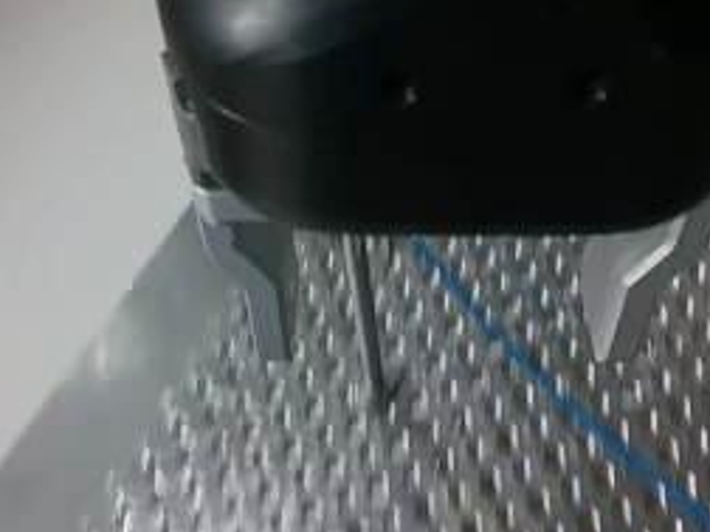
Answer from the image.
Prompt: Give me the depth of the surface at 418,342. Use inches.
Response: ~15.0 inches

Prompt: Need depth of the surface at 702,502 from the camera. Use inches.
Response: ~13.0 inches

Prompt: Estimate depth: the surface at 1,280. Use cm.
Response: ~43.6 centimeters

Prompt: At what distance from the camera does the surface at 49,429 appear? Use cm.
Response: ~37.4 centimeters

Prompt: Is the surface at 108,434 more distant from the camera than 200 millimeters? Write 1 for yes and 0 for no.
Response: 1

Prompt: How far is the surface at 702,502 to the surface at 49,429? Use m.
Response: ~0.273 meters

